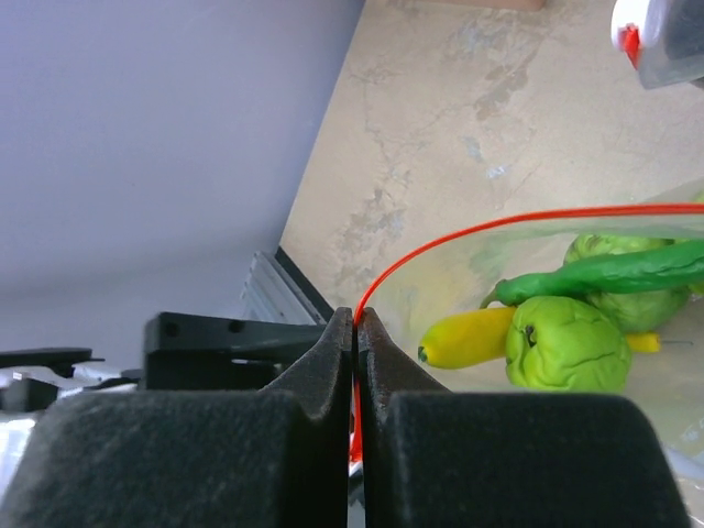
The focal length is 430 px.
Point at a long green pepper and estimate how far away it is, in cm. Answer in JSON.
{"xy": [671, 266], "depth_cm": 21.2}
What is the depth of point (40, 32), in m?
0.46
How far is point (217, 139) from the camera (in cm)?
61.4
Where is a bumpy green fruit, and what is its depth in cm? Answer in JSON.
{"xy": [563, 345], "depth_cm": 23.1}
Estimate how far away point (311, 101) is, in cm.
65.9
